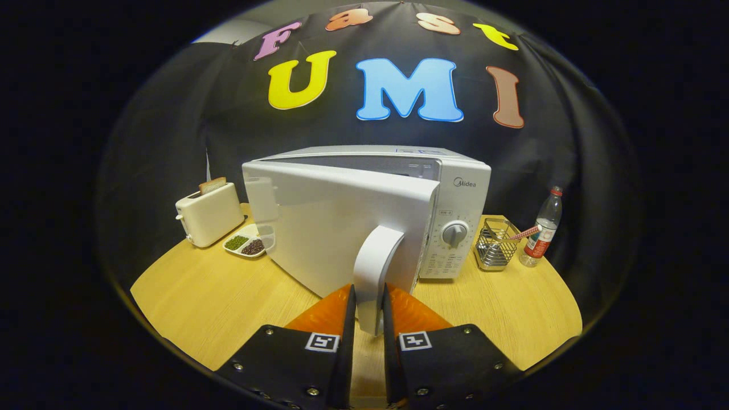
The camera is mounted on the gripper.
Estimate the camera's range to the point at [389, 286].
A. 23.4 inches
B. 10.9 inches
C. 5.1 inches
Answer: C
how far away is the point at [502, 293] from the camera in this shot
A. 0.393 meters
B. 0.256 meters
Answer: B
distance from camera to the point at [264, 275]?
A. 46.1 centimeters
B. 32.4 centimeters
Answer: B
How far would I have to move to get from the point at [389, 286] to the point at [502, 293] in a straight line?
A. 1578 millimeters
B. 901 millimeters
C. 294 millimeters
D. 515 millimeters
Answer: C
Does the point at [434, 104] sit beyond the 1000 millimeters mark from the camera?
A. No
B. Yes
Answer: A
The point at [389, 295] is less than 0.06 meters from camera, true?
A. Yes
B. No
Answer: B
